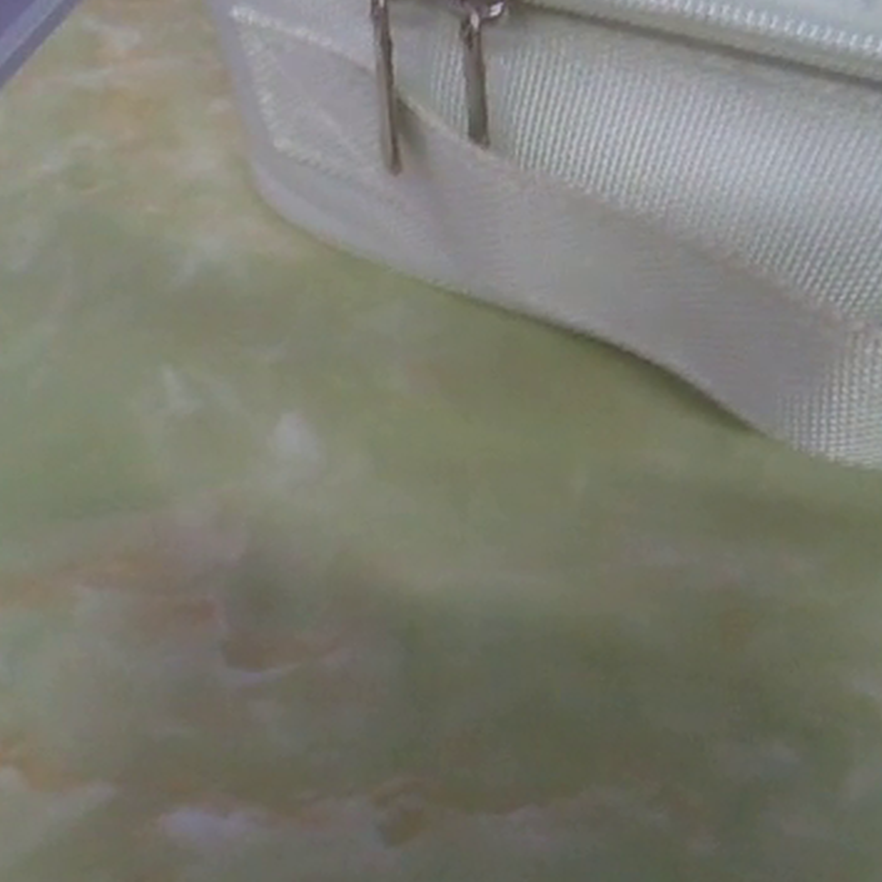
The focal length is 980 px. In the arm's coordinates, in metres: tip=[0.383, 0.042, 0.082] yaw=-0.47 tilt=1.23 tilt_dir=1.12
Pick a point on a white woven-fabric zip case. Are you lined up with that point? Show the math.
White woven-fabric zip case: at (793, 66)
Going straight down, the gripper lands at: (481, 831)
Gap right in the picture ≈ 0.046 m
Gap up in the picture ≈ 0.071 m
Picture right, in the arm's axes = (cos(yaw), sin(yaw)) = (cos(-0.47), sin(-0.47)) = (0.892, -0.453)
Picture up, in the arm's axes = (-sin(yaw), cos(yaw)) = (0.453, 0.892)
Move = gap right * picture right + gap up * picture up = 0.046 * (0.892, -0.453) + 0.071 * (0.453, 0.892) = (0.073, 0.042) m
New position = tip + move = (0.383, 0.042) + (0.073, 0.042) = (0.456, 0.084) m
Distance to move = sqrt(0.073^2 + 0.042^2) = 0.084 m
Lined up (within 0.02 m)? 0.084 >= 0.02, so no
